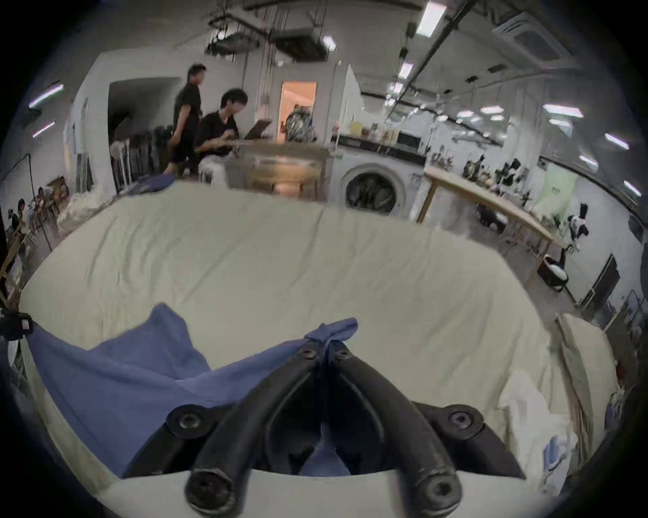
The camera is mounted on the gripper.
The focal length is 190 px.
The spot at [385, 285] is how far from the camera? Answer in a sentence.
Relative to the camera, the spot at [385, 285] sits at a depth of 41.8 centimetres.
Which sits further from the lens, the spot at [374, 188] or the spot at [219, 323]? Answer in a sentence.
From the camera's viewpoint, the farther of the spot at [219, 323] and the spot at [374, 188] is the spot at [374, 188].
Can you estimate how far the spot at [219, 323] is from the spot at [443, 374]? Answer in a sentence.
The 3D distance between the spot at [443, 374] and the spot at [219, 323] comes to 41.0 centimetres.
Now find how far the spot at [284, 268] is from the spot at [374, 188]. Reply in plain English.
Straight-line distance, the spot at [374, 188] to the spot at [284, 268]: 102.9 centimetres.
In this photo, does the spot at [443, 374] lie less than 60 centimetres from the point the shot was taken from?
Yes.
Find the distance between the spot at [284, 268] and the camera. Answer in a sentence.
From where the picture was taken, the spot at [284, 268] is about 42.4 centimetres away.
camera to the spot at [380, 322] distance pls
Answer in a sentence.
The camera's distance to the spot at [380, 322] comes out to 34.1 centimetres.
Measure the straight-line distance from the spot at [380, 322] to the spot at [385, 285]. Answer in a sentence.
Between the spot at [380, 322] and the spot at [385, 285], the distance is 10.2 centimetres.
